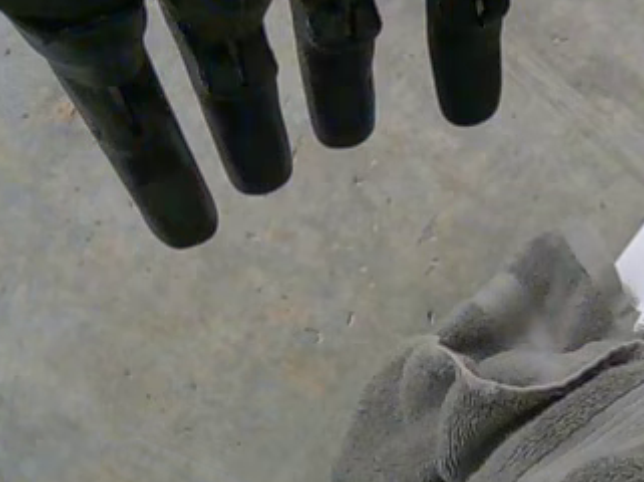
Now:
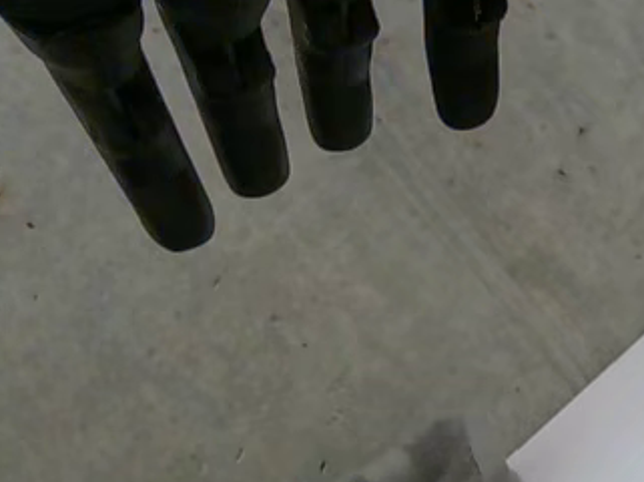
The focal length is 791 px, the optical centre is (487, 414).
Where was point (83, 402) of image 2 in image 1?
[197, 296]
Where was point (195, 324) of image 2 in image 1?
[282, 199]
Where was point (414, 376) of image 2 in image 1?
[499, 210]
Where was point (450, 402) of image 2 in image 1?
[539, 230]
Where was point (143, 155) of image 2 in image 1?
on the gripper
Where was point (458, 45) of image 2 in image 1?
on the gripper
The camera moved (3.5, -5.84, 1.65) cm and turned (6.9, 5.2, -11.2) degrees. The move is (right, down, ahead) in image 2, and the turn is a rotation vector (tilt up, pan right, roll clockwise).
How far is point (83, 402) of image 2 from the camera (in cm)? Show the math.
Match in image 1: (197, 296)
Lens distortion: small
Without the rotation = (197, 296) rotated by (-6.9, -5.2, 11.2) degrees = (138, 327)
Shift in y = 327 - 402 = -75 px
Pixels from centre = 327 - 414 = -87 px
Depth = (focal length × move down - pixels from centre × move ahead) / shift = (791 × (-5.84) - (-87) × 1.65) / (-75) = (-4619.44 - (-143.55)) / (-75) = -4475.89 / (-75) = 59.7 cm
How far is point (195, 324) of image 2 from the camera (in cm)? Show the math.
Match in image 1: (282, 199)
Lens distortion: small
Without the rotation = (282, 199) rotated by (-6.9, -5.2, 11.2) degrees = (248, 252)
Shift in y = 252 - 324 = -72 px
Pixels from centre = 252 - 414 = -162 px
Depth = (focal length × move down - pixels from centre × move ahead) / shift = (791 × (-5.84) - (-162) × 1.65) / (-72) = (-4619.44 - (-267.3)) / (-72) = -4352.14 / (-72) = 60.4 cm
